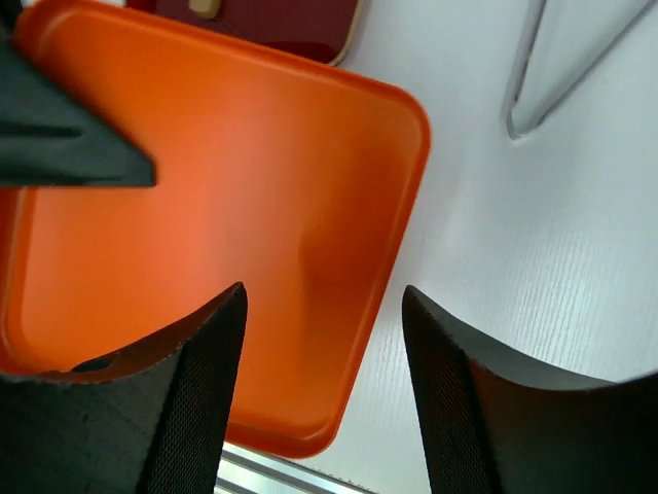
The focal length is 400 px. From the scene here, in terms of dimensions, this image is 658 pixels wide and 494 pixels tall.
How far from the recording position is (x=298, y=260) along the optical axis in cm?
19.4

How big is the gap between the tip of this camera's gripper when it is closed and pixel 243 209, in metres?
0.067

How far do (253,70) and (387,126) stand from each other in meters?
0.064

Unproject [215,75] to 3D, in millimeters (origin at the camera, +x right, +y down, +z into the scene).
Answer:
(-51, -76, 179)

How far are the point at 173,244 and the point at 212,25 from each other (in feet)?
0.932

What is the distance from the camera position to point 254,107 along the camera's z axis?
0.595 ft

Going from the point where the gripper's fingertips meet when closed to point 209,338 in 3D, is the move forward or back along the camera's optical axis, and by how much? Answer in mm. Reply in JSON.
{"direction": "back", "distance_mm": 51}

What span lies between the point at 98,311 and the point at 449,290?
0.803 feet

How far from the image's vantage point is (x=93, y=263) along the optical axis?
0.650 ft

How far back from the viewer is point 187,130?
7.27 inches

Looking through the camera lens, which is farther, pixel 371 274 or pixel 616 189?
pixel 616 189

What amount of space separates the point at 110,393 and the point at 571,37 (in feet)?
1.180

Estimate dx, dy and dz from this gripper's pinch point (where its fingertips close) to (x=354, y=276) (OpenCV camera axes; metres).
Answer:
(0.014, -0.004, 0.044)

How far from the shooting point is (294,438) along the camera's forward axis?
208 millimetres

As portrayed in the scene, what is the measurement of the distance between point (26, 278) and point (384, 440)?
287 mm

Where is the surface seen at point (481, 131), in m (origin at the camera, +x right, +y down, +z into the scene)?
(0.118, -0.090, 0.312)

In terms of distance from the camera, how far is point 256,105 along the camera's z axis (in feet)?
0.594

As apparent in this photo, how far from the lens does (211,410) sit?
0.100 meters

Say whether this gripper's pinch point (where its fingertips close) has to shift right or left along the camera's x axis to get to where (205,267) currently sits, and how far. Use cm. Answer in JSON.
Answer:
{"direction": "left", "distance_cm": 5.9}

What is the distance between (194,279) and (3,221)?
0.094 m

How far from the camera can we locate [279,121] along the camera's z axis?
18.2 cm

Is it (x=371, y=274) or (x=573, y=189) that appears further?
(x=573, y=189)

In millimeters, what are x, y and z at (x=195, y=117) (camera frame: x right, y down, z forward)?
(-62, -59, 183)

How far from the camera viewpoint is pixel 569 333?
29.8 cm
